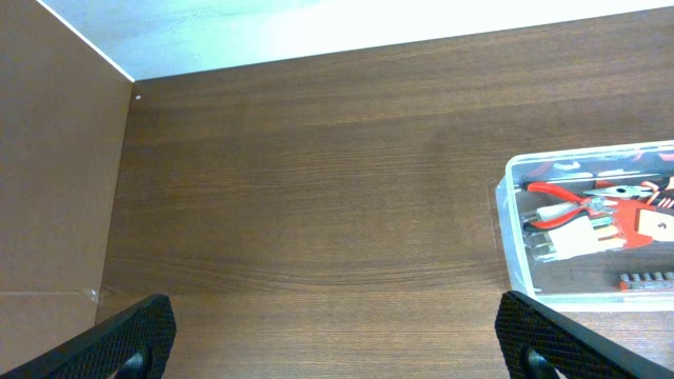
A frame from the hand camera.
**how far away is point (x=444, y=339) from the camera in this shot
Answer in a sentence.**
In camera coordinates, point (x=444, y=339) has a depth of 18.5in.

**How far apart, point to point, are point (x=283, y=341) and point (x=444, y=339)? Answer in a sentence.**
The distance of point (x=283, y=341) from point (x=444, y=339) is about 9.1in.

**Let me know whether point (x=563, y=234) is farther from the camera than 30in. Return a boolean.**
false

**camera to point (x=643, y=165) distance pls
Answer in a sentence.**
Relative to the camera, point (x=643, y=165) sits at a depth of 17.7in.

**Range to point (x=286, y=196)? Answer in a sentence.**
The z-distance from the camera to point (x=286, y=196) is 22.5in.

